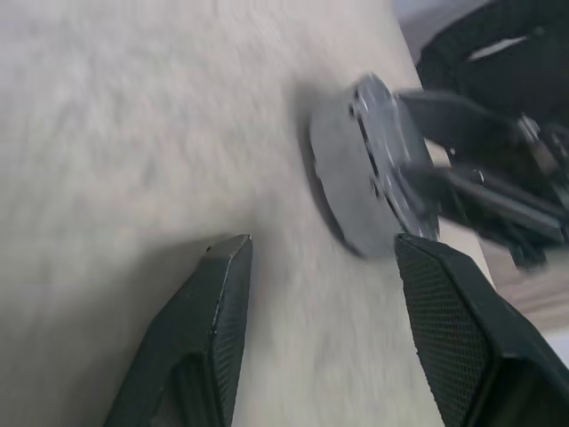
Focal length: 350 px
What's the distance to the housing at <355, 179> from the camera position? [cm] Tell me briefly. 14.5 centimeters.
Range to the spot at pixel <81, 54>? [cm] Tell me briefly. Approximately 8.4 centimeters.
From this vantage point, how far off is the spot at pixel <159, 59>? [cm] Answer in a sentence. It's roughly 10.5 centimeters from the lens.
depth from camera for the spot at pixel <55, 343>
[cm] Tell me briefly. Approximately 6.3 centimeters.
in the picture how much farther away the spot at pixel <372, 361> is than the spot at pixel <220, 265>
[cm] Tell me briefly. 6.9 centimeters more distance.
